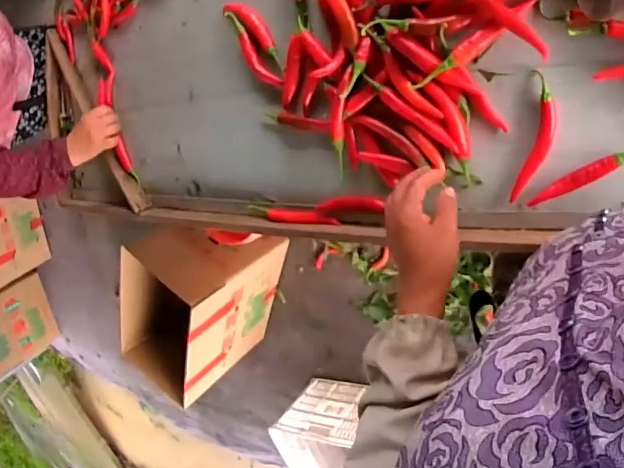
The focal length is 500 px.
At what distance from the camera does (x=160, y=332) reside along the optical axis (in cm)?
170.8

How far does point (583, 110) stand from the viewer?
18.98 inches

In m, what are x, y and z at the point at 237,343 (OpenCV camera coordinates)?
(-0.290, 0.394, 1.803)

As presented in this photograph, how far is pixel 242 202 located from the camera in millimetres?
834

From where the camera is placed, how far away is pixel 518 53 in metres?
0.504

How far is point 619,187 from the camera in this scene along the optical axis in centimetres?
48.3

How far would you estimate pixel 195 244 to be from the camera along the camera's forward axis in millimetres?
1622

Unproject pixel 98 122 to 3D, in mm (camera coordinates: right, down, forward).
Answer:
(-455, -199, 953)

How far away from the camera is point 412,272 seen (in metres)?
0.493

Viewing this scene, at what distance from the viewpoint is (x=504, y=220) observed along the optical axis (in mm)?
579

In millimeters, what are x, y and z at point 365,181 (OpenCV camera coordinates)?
(73, -71, 675)

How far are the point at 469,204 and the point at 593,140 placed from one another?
173mm

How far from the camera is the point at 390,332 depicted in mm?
474

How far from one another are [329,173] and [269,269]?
1051 millimetres
